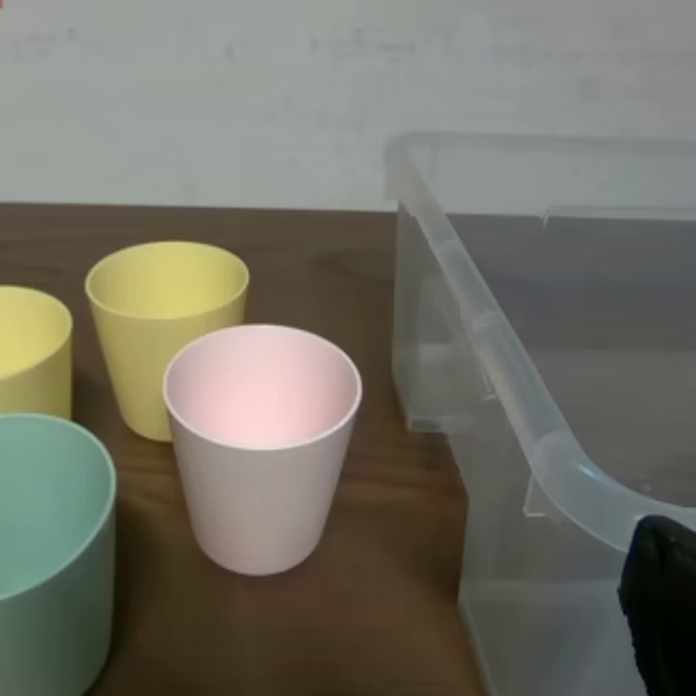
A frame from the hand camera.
Question: Give me the side offset to the pink cup at (262,382), measured from the fingertips. (in cm)
Answer: left: 0.7 cm

Question: Give me the side offset to the mint cup at (9,480), measured from the fingertips. (in cm)
Answer: left: 9.8 cm

Question: 20 cm forward along the gripper axis — would that still leave it short of the mint cup at (9,480)?
Answer: no

Question: how far in front of the tool tip is the pink cup at (262,382), along the approach
(in cm)
Answer: 19.0 cm

